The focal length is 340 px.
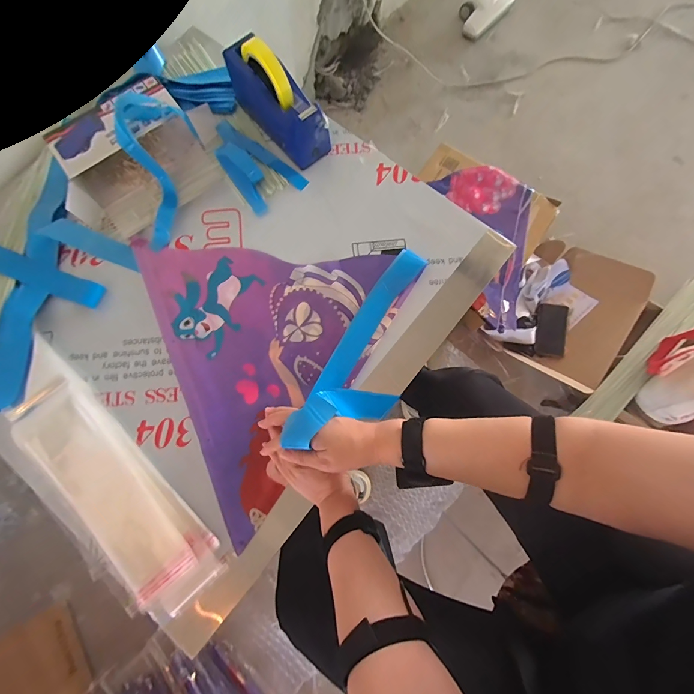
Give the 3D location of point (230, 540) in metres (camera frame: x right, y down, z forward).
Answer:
(-0.164, 0.273, 0.480)

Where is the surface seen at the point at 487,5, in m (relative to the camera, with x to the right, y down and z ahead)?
(0.471, -1.148, 1.140)

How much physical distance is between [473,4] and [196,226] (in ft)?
4.23

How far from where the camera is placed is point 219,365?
53.9 cm

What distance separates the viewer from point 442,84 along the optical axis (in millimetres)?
1175

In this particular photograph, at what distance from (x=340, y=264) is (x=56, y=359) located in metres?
0.48

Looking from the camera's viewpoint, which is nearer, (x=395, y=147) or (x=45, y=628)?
(x=45, y=628)

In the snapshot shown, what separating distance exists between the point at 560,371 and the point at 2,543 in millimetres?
1588

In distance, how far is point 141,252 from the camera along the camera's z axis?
0.59 m

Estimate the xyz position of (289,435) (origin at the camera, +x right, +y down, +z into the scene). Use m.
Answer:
(-0.070, 0.108, 0.415)

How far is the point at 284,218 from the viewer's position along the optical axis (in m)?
0.60

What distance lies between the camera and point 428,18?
1220 mm

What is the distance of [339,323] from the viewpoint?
55.3cm

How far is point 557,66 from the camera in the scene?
113.8 centimetres

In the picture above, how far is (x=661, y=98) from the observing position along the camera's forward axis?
1.10 metres

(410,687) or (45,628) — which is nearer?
(410,687)

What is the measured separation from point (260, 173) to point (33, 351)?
0.47m

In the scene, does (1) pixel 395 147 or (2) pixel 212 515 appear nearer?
(2) pixel 212 515

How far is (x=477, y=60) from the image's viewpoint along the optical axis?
3.847 feet

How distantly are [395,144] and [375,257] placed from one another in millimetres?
841

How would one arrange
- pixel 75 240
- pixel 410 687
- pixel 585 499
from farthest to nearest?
1. pixel 75 240
2. pixel 585 499
3. pixel 410 687

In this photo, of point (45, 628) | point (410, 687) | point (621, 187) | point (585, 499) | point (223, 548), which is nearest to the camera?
point (410, 687)

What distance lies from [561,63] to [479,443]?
143.1cm
